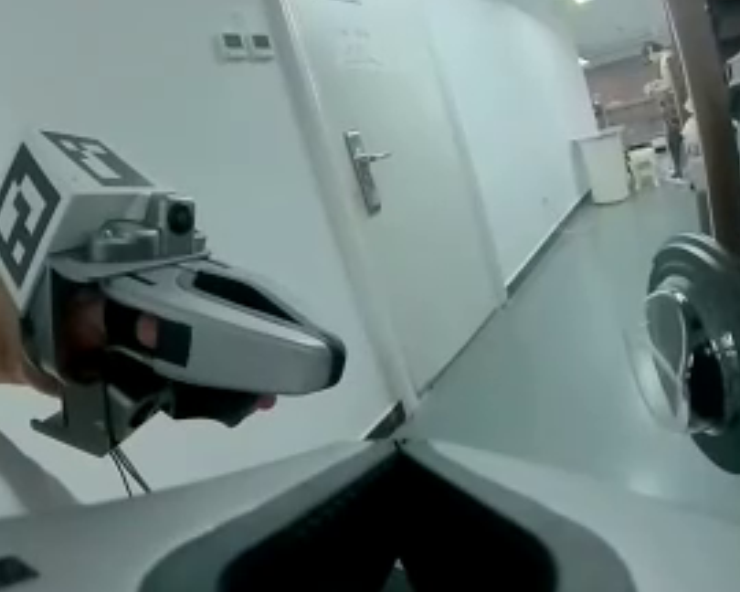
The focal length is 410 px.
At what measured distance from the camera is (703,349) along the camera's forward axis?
0.57 meters

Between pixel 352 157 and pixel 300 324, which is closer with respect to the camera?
pixel 300 324

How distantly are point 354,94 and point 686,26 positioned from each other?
1427 millimetres

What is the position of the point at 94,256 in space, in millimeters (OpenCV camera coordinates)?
(-126, -15, 172)

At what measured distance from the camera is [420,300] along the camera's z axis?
181.4 cm

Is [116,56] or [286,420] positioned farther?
[286,420]

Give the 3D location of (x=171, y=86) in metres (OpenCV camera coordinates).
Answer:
(-0.572, -0.574, 1.018)

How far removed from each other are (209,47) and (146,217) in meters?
1.20

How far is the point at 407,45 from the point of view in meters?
1.85

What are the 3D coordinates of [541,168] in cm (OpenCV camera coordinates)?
(142.5, -104.7, 313.3)

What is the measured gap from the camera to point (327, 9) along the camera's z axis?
1.45 m

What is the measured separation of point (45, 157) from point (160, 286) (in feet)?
0.26

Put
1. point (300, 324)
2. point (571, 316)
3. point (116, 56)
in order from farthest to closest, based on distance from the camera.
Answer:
point (571, 316) → point (116, 56) → point (300, 324)

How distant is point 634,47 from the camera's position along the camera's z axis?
3.57m

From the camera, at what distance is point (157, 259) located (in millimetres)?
200

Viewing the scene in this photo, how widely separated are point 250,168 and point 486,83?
204.3cm

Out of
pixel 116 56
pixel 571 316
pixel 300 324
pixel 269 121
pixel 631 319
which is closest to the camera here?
pixel 300 324

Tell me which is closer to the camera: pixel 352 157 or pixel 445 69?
pixel 352 157

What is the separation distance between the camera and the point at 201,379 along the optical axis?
0.557 ft

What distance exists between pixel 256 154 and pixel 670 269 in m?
1.17

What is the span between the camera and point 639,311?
180.5 centimetres

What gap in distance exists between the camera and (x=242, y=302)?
222 mm

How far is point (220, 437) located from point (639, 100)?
5069 mm
